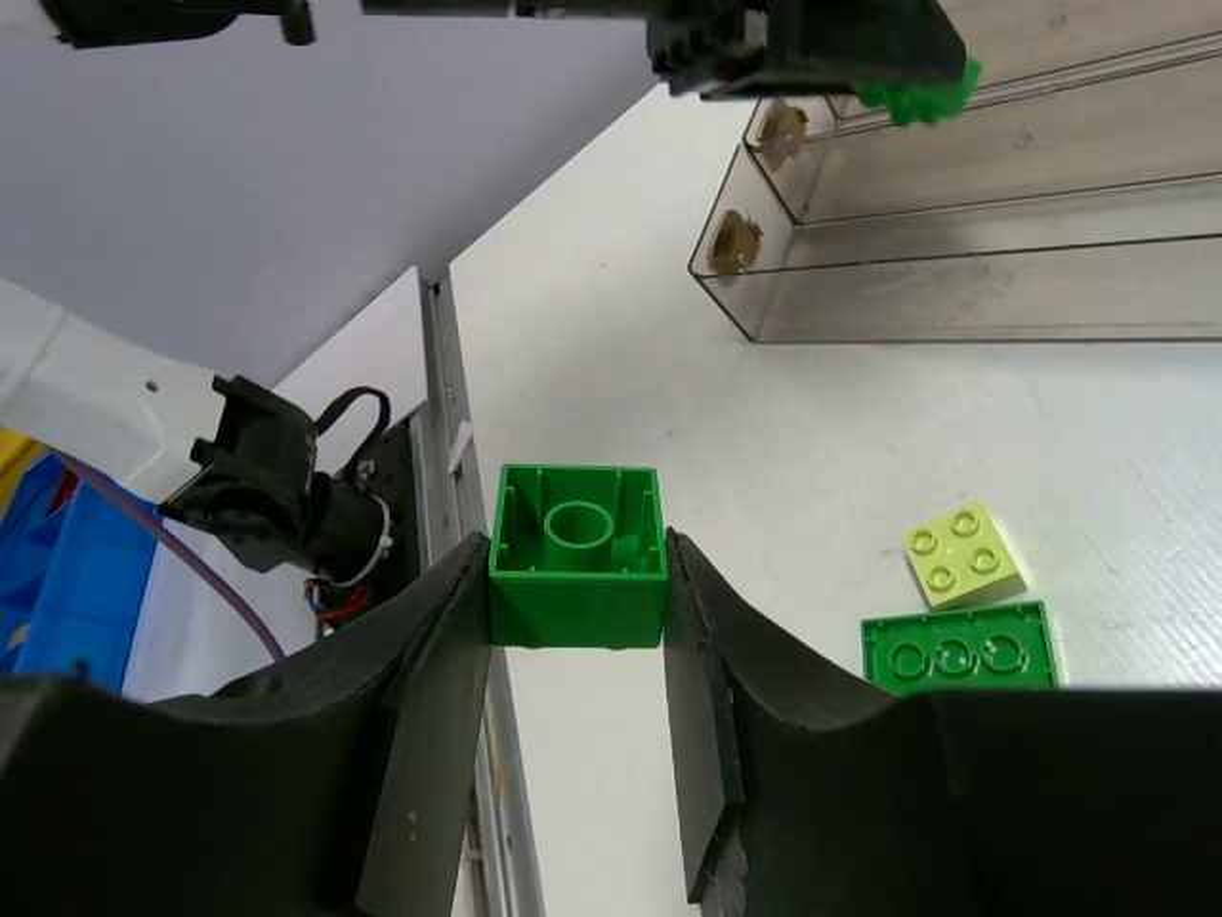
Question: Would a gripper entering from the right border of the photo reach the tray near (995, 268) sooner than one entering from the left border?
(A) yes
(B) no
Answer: A

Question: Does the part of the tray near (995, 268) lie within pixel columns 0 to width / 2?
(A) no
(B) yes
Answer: A

